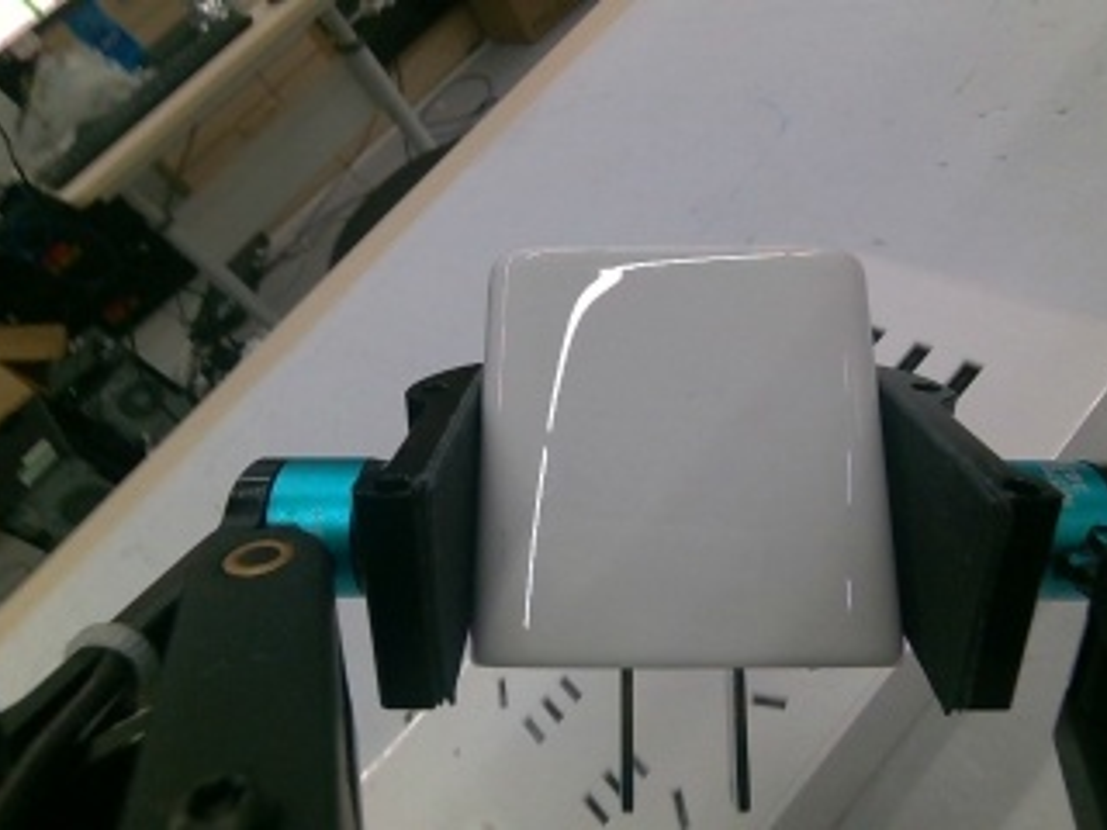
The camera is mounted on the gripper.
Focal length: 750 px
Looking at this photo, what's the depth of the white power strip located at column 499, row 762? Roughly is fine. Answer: 18 cm
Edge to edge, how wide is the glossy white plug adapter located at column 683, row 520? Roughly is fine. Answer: 4 cm
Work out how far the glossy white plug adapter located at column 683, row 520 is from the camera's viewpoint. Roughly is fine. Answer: 7 cm
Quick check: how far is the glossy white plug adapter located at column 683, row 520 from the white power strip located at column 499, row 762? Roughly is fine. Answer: 13 cm
